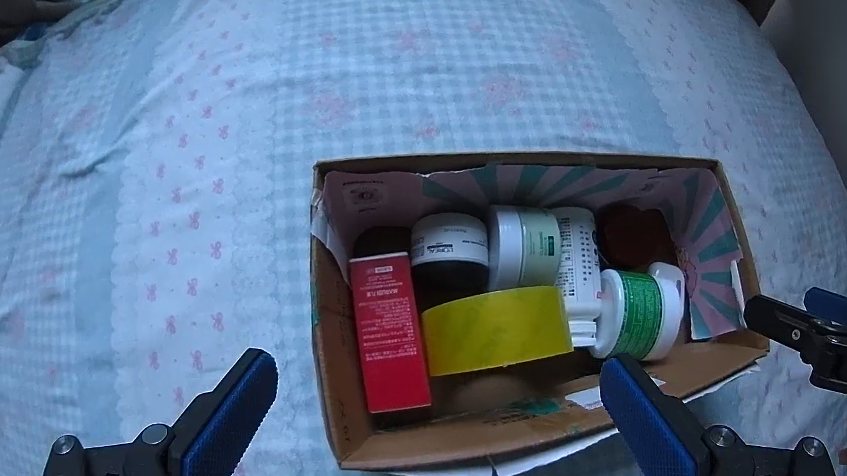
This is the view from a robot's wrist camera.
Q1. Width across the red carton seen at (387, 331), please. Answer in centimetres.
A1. 4.6 centimetres

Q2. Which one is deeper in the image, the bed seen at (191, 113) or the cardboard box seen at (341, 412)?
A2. The bed

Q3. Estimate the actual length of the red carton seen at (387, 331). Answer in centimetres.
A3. 11.4 centimetres

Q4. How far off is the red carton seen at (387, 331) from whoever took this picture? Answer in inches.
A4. 10.4 inches

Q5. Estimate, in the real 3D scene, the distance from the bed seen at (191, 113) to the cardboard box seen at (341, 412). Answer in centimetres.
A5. 39.6 centimetres

